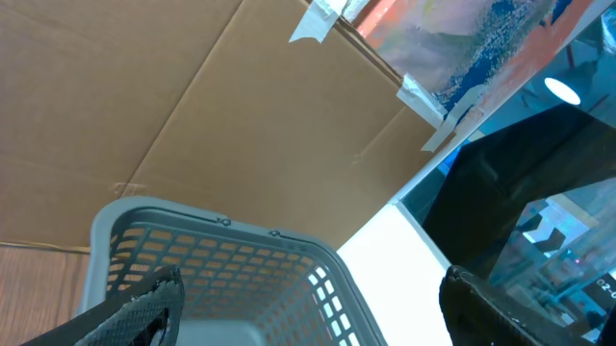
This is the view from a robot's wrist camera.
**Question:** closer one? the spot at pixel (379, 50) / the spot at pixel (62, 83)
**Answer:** the spot at pixel (62, 83)

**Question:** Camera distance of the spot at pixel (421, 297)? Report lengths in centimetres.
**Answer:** about 74 cm

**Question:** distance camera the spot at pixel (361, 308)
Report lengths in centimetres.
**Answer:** about 54 cm

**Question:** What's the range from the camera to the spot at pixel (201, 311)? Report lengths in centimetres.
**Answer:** about 56 cm

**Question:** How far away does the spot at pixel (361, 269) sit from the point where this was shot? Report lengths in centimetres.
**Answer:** about 87 cm

